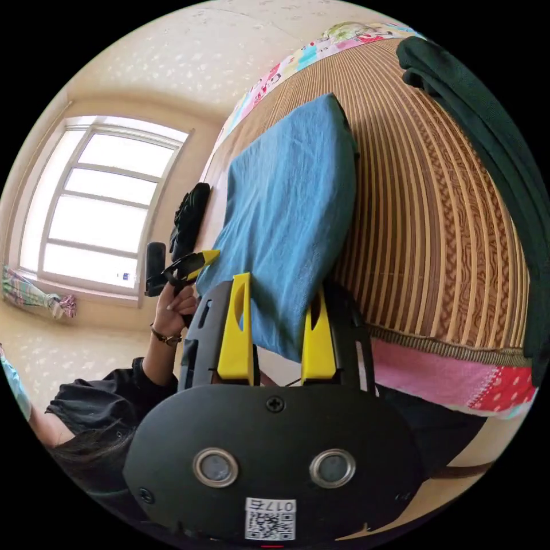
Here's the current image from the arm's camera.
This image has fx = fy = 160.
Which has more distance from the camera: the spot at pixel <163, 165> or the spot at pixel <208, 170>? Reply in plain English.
The farther one is the spot at pixel <163, 165>.
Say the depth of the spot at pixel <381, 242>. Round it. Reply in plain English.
Roughly 10 cm from the viewpoint.
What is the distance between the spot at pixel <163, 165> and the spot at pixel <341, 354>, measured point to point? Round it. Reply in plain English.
~175 cm
